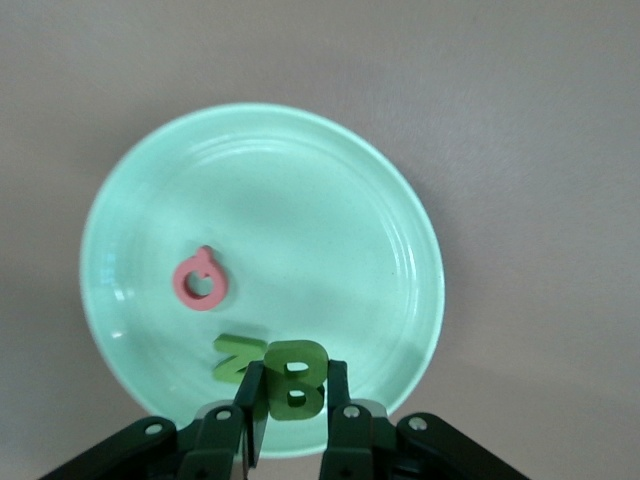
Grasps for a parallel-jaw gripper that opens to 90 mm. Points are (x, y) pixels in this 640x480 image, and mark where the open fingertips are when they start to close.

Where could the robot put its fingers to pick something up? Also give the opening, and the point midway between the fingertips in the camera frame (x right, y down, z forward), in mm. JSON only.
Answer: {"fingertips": [[174, 243], [230, 317]], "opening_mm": 55, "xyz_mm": [-71, 24, 232]}

